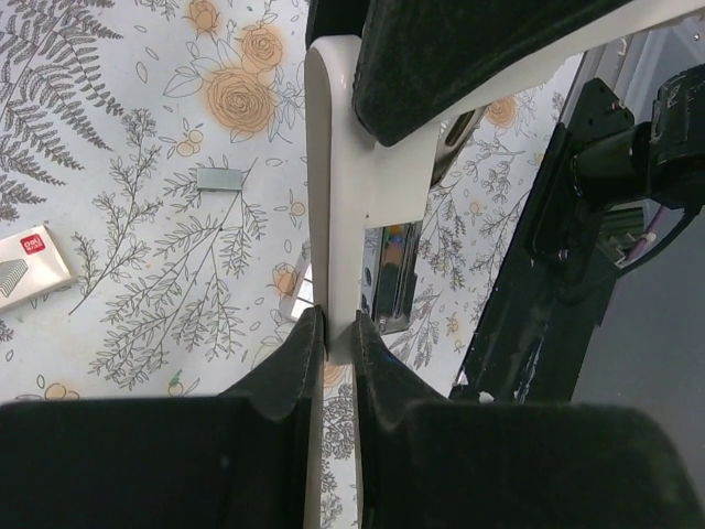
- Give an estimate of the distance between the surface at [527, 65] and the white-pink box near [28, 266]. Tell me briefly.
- ~228 mm
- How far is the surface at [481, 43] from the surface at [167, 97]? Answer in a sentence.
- It's about 229 mm.
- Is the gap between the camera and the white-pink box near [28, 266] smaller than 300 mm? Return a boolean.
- true
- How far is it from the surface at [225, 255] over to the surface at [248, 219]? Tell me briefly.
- 26 mm
